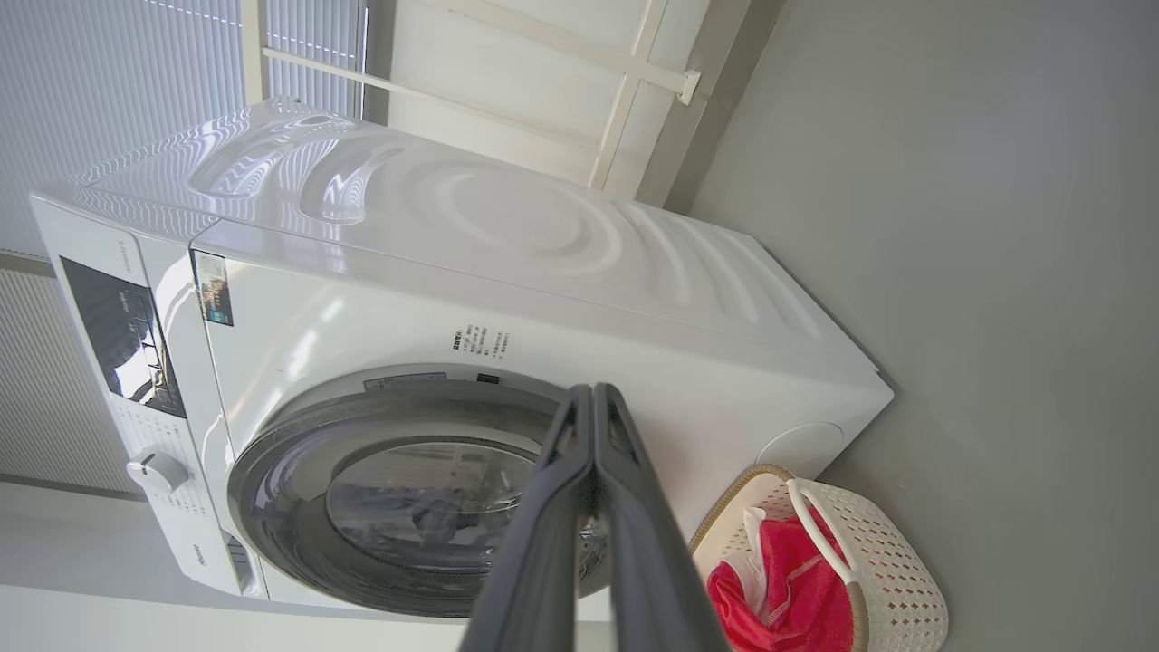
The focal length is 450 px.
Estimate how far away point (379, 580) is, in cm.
61.6
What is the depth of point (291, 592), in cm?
62.2
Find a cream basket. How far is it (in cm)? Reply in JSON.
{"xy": [896, 580], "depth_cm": 39.9}
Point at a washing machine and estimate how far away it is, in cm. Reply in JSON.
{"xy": [507, 273], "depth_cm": 48.2}
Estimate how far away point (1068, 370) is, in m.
0.388
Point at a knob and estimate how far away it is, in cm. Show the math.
Position in the image: (156, 472)
Edges: (136, 455), (177, 487)
Apparent span = √((177 - 136)² + (487 - 455)²) = 52 px
Actual span ≈ 5.6 cm
Depth = focal length · actual span / apparent span = 450 · 5.6 / 52 = 48.5 cm
